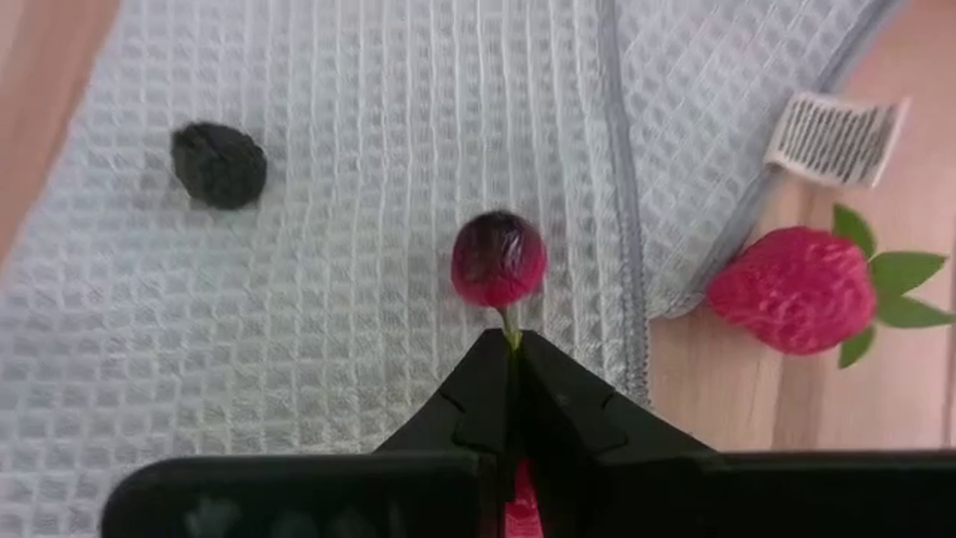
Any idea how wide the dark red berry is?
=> 2.2 cm
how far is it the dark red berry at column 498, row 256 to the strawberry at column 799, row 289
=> 6.9 cm
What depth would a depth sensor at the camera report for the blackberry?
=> 12.5 cm
